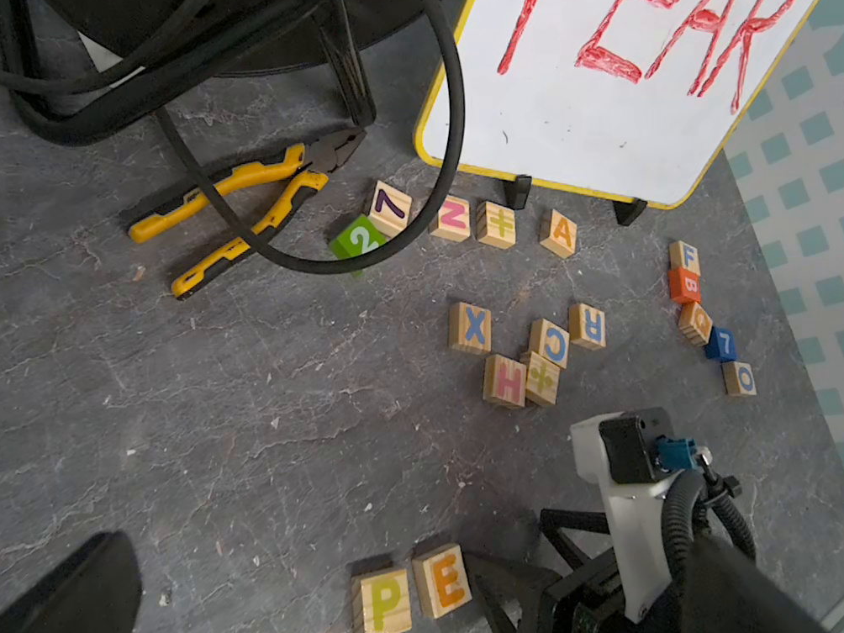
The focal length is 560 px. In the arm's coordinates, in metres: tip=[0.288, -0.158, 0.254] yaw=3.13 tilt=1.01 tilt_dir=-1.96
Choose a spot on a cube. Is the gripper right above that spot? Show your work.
Cube: pixel (560, 232)
Going straight down, the gripper lands at: (162, 541)
Error right in the picture ≈ 0.287 m
Error up in the picture ≈ 0.227 m
Picture right, in the arm's axes = (cos(yaw), sin(yaw)) = (cos(3.13), sin(3.13)) = (-1.000, 0.012)
Picture up, in the arm's axes = (-sin(yaw), cos(yaw)) = (-0.012, -1.000)
Move = error right × picture right + error up × picture up = 0.287 × (-1.000, 0.012) + 0.227 × (-0.012, -1.000) = (-0.290, -0.224) m
New position = tip + move = (0.288, -0.158) + (-0.290, -0.224) = (-0.002, -0.382) m
Distance to move = √((-0.290)² + (-0.224)²) = 0.366 m
Lined up (within 0.02 m)? 0.366 ≥ 0.02, so no
